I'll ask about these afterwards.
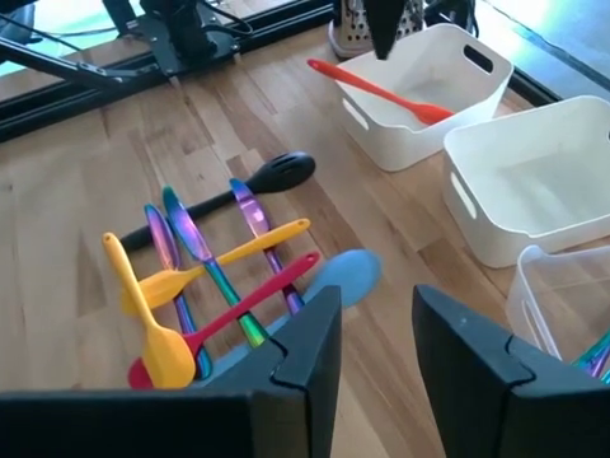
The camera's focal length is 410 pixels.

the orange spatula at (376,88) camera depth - 49.3 cm
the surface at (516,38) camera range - 211.0 cm
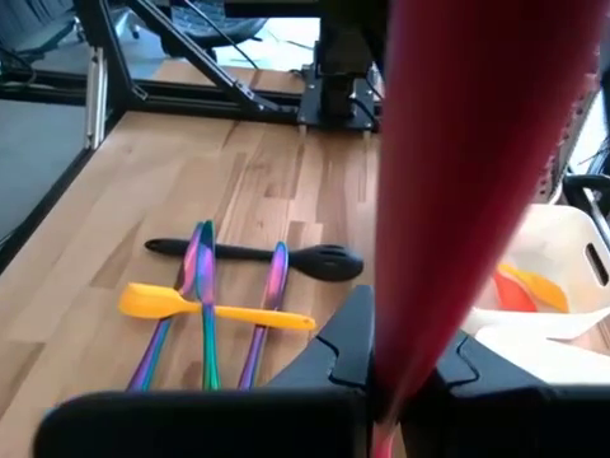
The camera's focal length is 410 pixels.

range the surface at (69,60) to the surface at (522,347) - 318.8 cm
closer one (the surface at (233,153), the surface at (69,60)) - The surface at (233,153)
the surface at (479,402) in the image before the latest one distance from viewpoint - 6.4 cm
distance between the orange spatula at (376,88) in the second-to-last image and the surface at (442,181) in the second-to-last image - 14.1 cm
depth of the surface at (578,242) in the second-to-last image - 39.3 cm
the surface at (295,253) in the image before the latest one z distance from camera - 46.0 cm
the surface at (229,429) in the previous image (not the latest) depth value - 3.5 cm
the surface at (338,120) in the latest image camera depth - 69.6 cm
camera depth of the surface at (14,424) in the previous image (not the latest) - 3.7 cm
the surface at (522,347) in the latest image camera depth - 35.8 cm
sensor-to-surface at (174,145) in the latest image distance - 67.1 cm
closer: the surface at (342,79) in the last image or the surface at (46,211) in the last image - The surface at (46,211) in the last image
